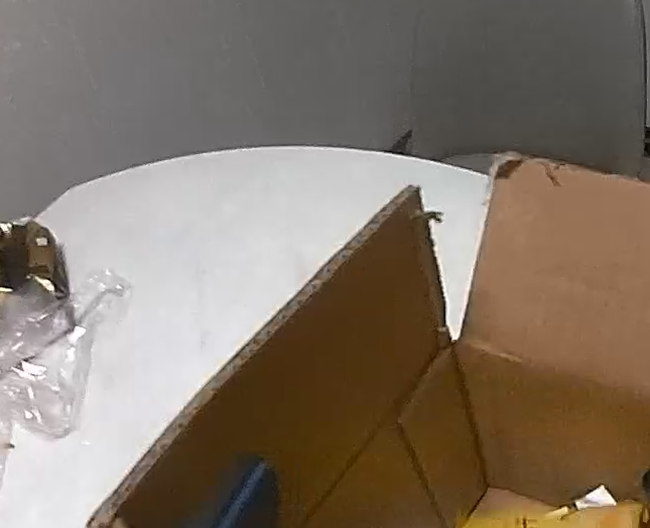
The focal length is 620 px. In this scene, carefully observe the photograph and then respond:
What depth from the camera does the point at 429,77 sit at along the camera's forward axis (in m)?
1.076

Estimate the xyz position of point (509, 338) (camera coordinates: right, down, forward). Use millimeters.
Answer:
(63, 26, 204)

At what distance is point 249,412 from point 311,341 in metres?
0.026

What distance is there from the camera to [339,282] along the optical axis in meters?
0.164

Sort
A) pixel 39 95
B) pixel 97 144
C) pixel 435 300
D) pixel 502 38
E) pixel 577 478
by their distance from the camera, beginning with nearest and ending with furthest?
pixel 435 300
pixel 577 478
pixel 502 38
pixel 39 95
pixel 97 144

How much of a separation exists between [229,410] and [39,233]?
535mm

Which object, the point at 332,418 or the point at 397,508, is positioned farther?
the point at 397,508

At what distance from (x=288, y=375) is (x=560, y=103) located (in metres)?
0.911

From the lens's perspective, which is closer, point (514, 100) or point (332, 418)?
point (332, 418)

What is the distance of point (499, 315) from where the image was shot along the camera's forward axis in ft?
0.676

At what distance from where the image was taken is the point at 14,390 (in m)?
0.442

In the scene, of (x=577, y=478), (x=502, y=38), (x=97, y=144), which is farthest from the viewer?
(x=97, y=144)

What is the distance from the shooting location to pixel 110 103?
46.99 inches

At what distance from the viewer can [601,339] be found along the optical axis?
183 millimetres

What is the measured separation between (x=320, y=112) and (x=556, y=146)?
85.5cm

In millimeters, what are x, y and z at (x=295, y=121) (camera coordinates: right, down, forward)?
(-88, -377, 1624)

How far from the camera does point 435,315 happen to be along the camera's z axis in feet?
0.671

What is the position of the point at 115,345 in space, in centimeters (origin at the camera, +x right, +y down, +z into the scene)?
(-17.3, 6.2, 47.9)

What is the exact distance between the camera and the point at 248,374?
149mm

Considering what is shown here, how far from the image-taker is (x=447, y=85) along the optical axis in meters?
1.062

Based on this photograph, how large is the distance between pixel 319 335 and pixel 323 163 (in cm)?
43.8

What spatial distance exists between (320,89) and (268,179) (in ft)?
3.743

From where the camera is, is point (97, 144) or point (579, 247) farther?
point (97, 144)
